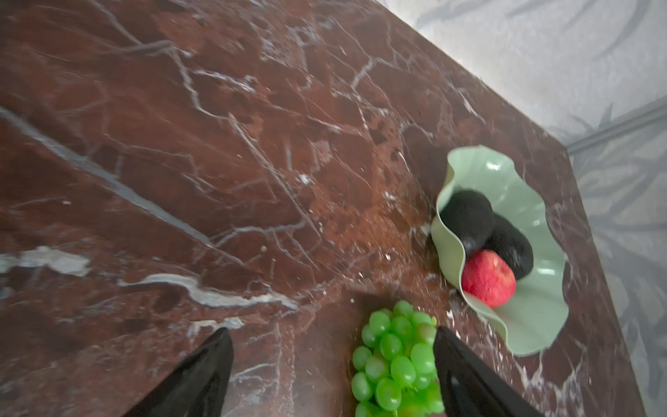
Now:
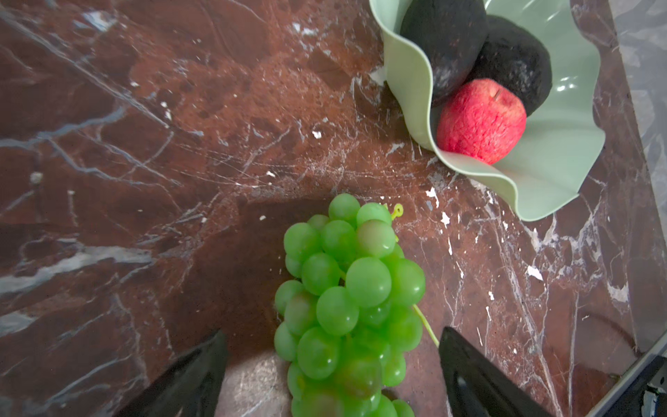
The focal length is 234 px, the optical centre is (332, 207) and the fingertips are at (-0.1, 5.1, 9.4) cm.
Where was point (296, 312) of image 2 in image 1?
[375, 367]
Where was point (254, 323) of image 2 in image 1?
[336, 369]
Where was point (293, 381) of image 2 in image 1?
[362, 413]
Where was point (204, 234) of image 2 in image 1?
[322, 301]
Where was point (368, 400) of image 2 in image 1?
out of view
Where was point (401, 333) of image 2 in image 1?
[433, 399]
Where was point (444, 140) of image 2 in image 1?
[462, 281]
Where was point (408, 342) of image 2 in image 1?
[436, 407]
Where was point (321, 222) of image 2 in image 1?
[389, 314]
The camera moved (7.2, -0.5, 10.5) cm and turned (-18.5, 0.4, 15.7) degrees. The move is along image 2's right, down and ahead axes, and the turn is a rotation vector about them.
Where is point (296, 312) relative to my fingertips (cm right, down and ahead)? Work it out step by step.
Match in image 1: (375, 367)
Lens distortion: small
With the camera's turn undone = (375, 367) rotated by (18.5, -0.4, -15.7) degrees = (394, 260)
Disparity in x = 394 - 296 = 98 px
Pixels from centre = 394 - 332 = 62 px
Depth = (focal length * move right - pixels from centre * move ahead) / disparity = (234 * 7.2 - 62 * 10.5) / 98 = (1684.8 - 651) / 98 = 1033.8 / 98 = 10.5 cm
Right of the camera: about -1.6 cm
Down from the camera: about 4.4 cm
From the fingertips = (right, down, depth) - fingertips = (-1.6, 4.4, 10.5) - (-0.1, 5.1, 9.4) = (-1.5, -0.7, 1.1) cm
If I closed now, would that point be between the fingertips? maybe
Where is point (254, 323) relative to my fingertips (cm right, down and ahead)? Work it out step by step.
Match in image 1: (336, 369)
Lens distortion: small
With the camera's turn undone = (336, 369) rotated by (18.5, -0.4, -15.7) degrees = (362, 270)
Disparity in x = 362 - 254 = 108 px
Pixels from centre = 362 - 332 = 30 px
Depth = (focal length * move right - pixels from centre * move ahead) / disparity = (234 * 7.2 - 30 * 10.5) / 108 = (1684.8 - 315) / 108 = 1369.8 / 108 = 12.7 cm
Right of the camera: about -4.2 cm
Down from the camera: about 5.8 cm
From the fingertips = (right, down, depth) - fingertips = (-4.2, 5.8, 12.7) - (-0.1, 5.1, 9.4) = (-4.1, 0.7, 3.3) cm
If I closed now, would that point be between the fingertips? no
